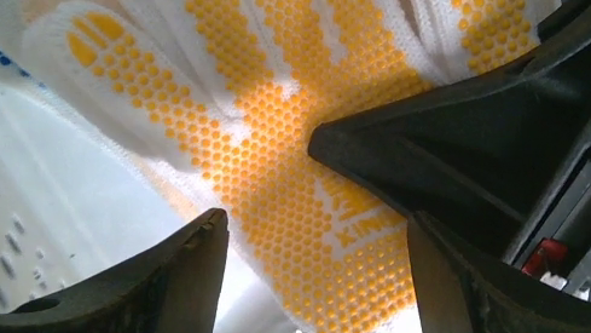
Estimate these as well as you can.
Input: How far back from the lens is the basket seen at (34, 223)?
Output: 0.175 m
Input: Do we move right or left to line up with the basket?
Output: Left
